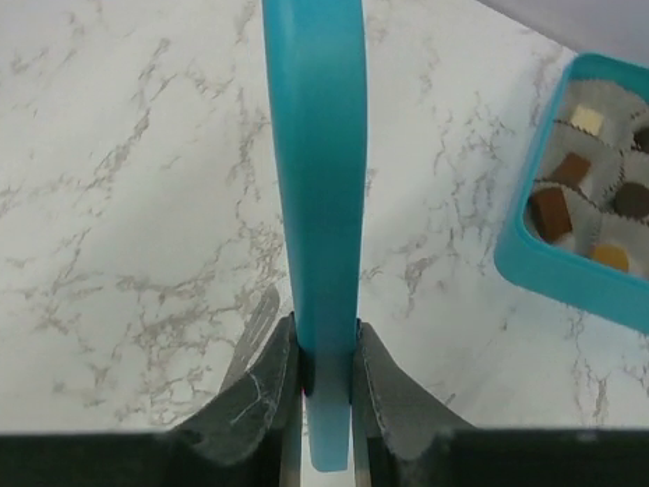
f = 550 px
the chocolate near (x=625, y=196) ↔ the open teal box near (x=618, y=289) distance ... 96 mm
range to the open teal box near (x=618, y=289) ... 341 mm
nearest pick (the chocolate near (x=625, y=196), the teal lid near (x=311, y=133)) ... The teal lid
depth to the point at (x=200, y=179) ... 443 mm
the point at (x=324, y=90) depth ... 71 mm
